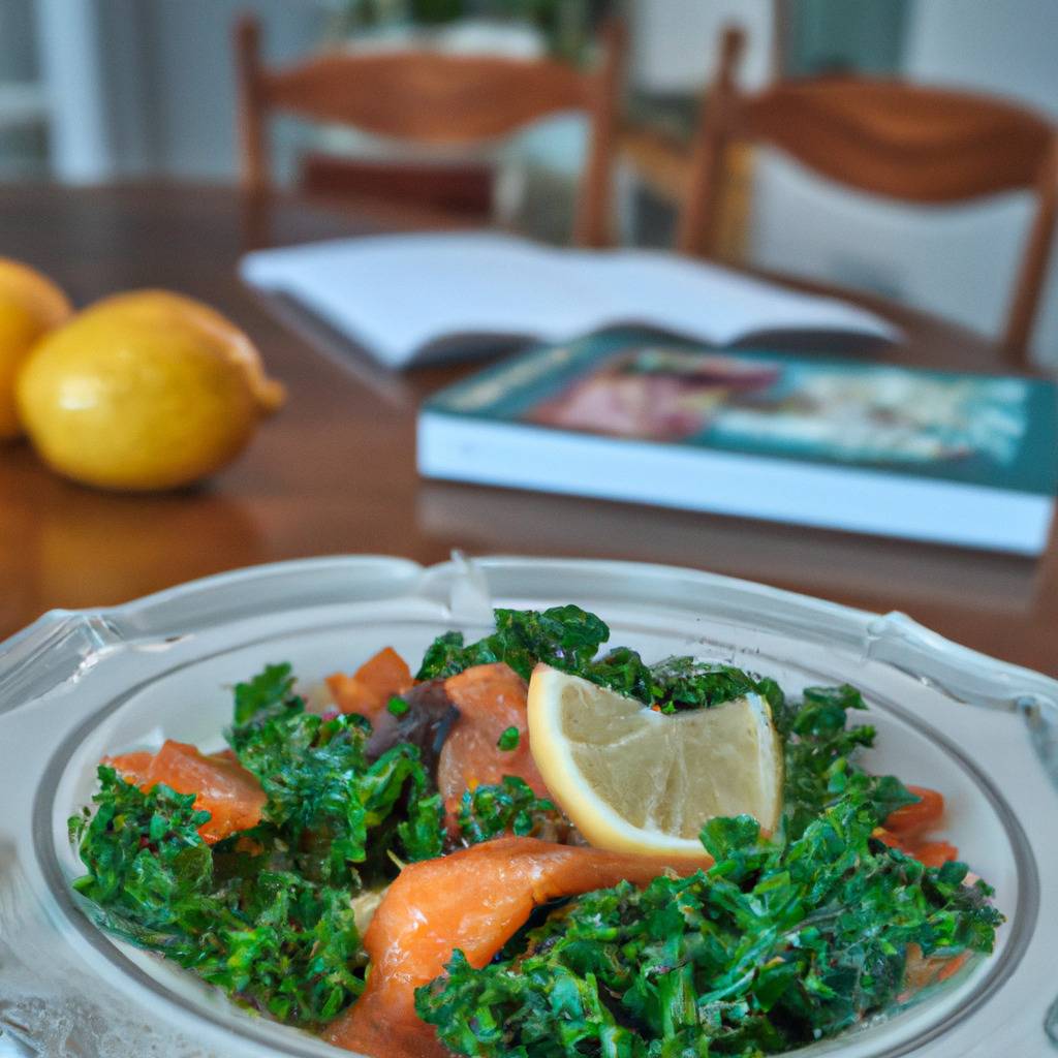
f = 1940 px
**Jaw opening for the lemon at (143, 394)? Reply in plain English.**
The lemon at (143, 394) is approximately 2.7 inches in width.

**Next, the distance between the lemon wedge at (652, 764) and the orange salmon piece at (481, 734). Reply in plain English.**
The direct distance between the lemon wedge at (652, 764) and the orange salmon piece at (481, 734) works out to 1.7 inches.

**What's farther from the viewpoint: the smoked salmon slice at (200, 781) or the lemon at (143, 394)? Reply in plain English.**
As for the smoked salmon slice at (200, 781) and the lemon at (143, 394), the farther away is the lemon.

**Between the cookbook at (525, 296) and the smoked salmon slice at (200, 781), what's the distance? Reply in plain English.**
The Euclidean distance from the cookbook at (525, 296) to the smoked salmon slice at (200, 781) measures 20.7 inches.

